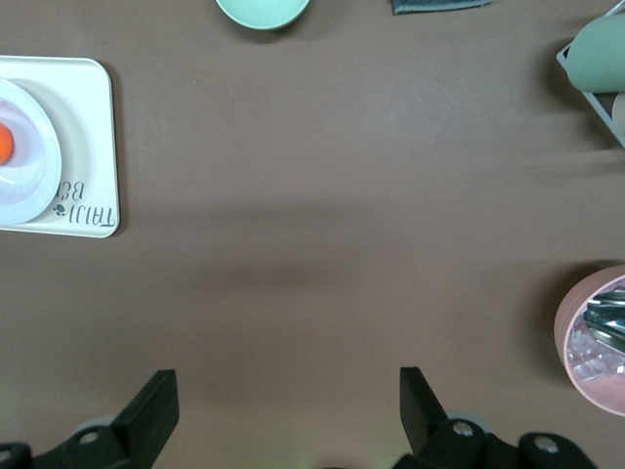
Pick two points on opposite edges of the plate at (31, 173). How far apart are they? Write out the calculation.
Real size ≈ 19.1 cm
Edge pixels: (30, 96), (30, 219)
Apparent size = 219 - 96 = 123 px
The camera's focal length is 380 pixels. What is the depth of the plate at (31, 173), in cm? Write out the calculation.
Depth = focal length × real size / apparent size = 380 × 19.1 / 123 = 59.0 cm
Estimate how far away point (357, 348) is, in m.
0.596
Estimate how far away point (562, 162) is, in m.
0.500
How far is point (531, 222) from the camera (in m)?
0.521
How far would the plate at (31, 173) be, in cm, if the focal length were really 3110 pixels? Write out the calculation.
Depth = focal length × real size / apparent size = 3110 × 19.1 / 123 = 482.9 cm
